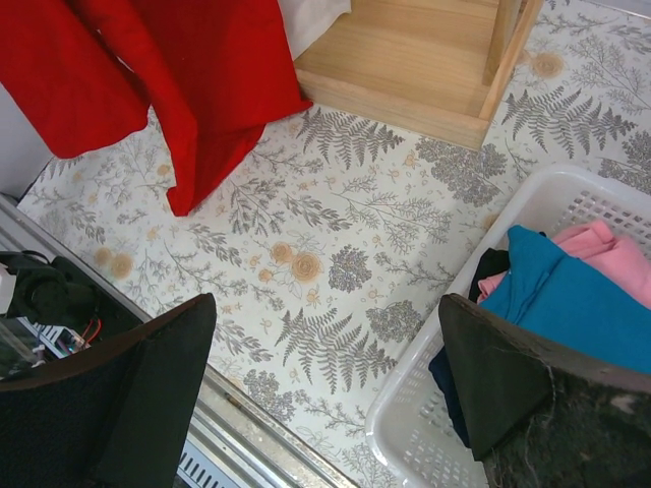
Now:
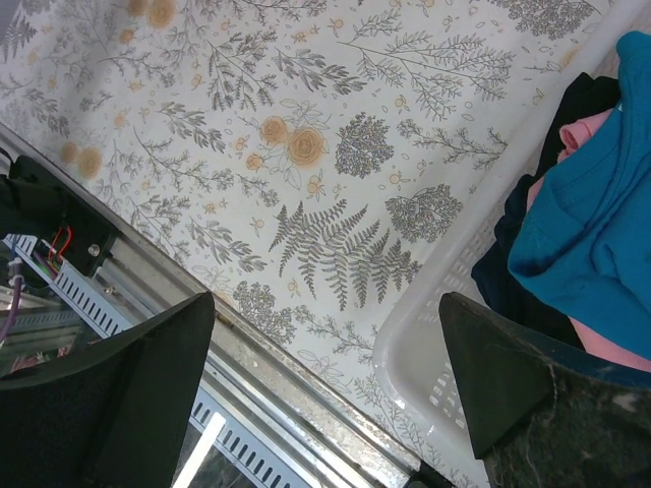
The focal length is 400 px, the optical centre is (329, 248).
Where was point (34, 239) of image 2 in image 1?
[60, 329]
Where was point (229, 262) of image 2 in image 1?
[241, 354]
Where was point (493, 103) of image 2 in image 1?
[440, 245]
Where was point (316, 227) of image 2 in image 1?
[313, 328]
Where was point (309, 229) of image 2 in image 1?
[308, 329]
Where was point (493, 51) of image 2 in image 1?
[439, 210]
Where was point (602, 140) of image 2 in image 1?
[500, 292]
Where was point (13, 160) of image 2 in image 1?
[50, 260]
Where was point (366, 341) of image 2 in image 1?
[352, 418]
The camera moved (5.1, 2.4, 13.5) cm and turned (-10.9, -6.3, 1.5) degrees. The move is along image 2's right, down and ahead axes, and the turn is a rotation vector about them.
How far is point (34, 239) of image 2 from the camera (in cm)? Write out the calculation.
In image 1: (60, 329)
Lens distortion: small
Corrected for the turn = (60, 329) rotated by (10.9, 6.3, -1.5) degrees = (125, 255)
Disparity in x = 125 - 34 = 91 px
Pixels from centre = 125 - 329 = -204 px
Depth = (focal length * move right - pixels from centre * move ahead) / disparity = (400 * 5.1 - (-204) * 13.5) / 91 = (2040 - (-2754)) / 91 = 4794 / 91 = 52.7 cm
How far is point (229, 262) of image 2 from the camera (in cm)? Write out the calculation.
In image 1: (241, 354)
Lens distortion: small
Corrected for the turn = (241, 354) rotated by (10.9, 6.3, -1.5) degrees = (290, 276)
Disparity in x = 290 - 229 = 61 px
Pixels from centre = 290 - 329 = -39 px
Depth = (focal length * move right - pixels from centre * move ahead) / disparity = (400 * 5.1 - (-39) * 13.5) / 61 = (2040 - (-526.5)) / 61 = 2566.5 / 61 = 42.1 cm
